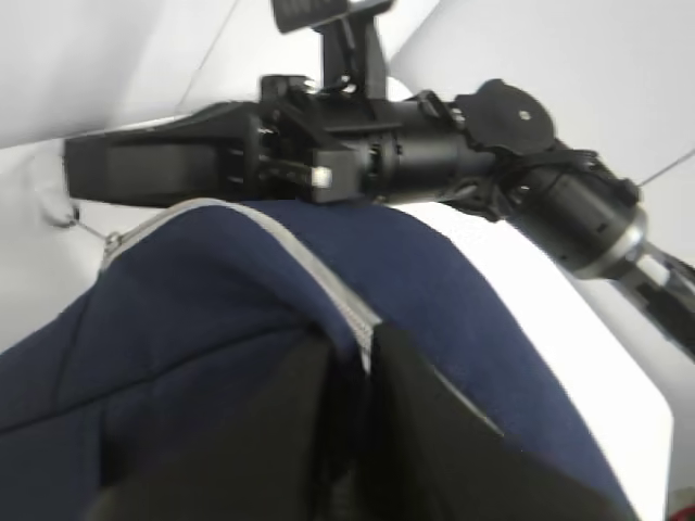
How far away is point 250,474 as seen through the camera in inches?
2.43

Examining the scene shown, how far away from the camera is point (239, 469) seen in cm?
6.3

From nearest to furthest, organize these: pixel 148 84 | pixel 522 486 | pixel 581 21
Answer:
1. pixel 522 486
2. pixel 148 84
3. pixel 581 21

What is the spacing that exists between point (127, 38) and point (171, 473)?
387mm

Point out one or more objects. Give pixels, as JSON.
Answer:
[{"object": "zipper", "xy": [327, 294]}, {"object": "navy fabric", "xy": [197, 315]}]

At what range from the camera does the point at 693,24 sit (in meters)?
0.589

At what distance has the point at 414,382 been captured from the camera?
0.090 meters

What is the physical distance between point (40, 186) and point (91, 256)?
62 mm

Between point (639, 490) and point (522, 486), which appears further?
point (639, 490)

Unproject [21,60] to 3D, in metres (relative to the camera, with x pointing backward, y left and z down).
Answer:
(-0.327, 0.198, -0.110)

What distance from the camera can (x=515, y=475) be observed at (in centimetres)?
6.3

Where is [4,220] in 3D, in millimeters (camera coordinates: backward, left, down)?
(-334, 212, -13)

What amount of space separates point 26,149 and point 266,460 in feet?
1.265

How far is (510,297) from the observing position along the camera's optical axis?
2.033 ft

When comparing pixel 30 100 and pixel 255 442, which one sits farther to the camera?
pixel 30 100

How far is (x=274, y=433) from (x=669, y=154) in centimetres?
70.2

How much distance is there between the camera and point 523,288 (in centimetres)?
65.2

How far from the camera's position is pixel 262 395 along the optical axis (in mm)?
84
